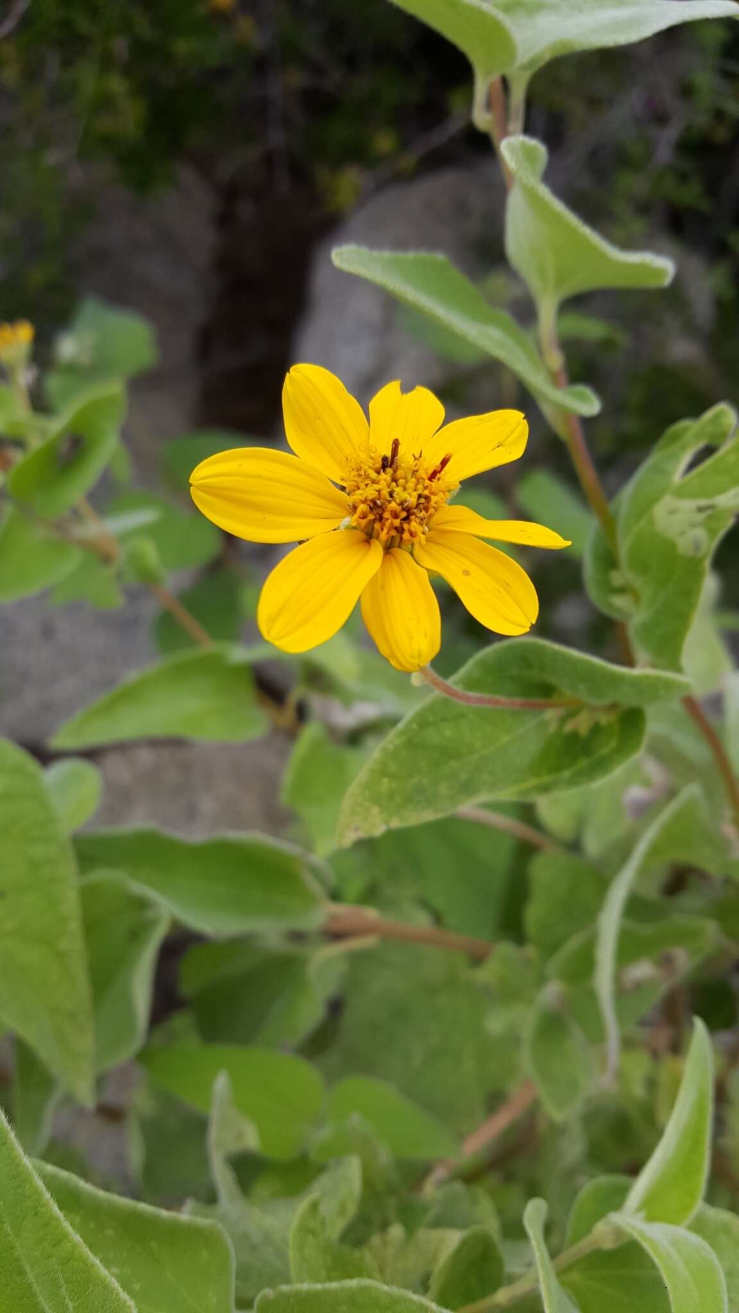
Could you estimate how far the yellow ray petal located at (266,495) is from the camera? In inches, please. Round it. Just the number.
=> 5
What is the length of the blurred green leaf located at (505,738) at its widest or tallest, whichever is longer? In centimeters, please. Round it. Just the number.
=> 4
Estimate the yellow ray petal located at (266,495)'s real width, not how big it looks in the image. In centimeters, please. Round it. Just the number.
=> 1
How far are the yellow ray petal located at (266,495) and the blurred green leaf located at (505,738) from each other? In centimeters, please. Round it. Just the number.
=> 4
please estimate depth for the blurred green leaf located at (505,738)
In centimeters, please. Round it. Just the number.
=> 14
